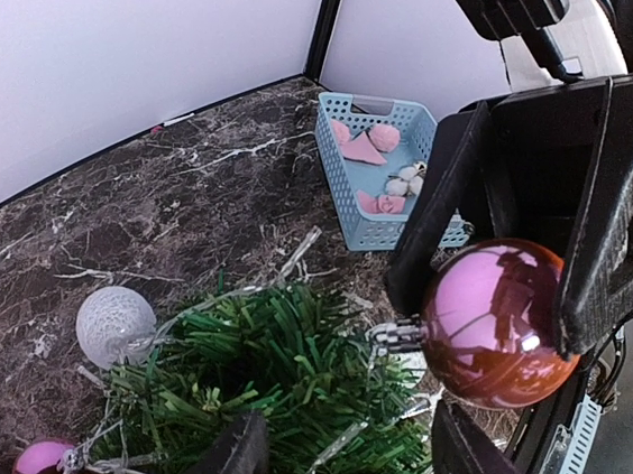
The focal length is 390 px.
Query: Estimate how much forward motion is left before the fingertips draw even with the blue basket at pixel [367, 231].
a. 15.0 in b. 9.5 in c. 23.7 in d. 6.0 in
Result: a
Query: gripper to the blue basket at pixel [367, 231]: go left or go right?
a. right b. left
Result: a
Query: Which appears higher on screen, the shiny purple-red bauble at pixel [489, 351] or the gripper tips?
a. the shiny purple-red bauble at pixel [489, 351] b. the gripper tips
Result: a
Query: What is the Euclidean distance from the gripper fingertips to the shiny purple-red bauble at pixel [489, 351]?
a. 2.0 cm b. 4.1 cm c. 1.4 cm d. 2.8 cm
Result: b
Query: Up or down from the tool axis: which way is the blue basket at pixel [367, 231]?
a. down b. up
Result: a
